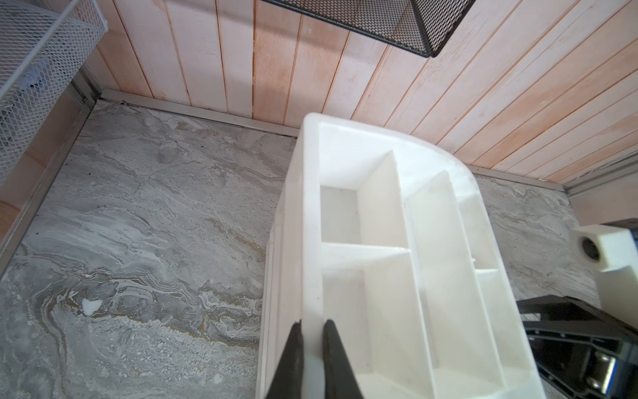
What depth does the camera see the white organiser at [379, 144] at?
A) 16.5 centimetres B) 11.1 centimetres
A

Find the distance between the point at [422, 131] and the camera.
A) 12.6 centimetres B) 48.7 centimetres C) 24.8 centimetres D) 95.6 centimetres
B

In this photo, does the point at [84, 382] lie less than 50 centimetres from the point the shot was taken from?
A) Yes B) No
A

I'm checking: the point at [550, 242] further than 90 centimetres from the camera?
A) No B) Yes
A

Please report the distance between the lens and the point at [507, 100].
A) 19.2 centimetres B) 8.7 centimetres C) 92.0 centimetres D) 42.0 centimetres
D

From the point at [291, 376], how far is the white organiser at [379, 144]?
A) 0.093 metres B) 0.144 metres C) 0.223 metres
B

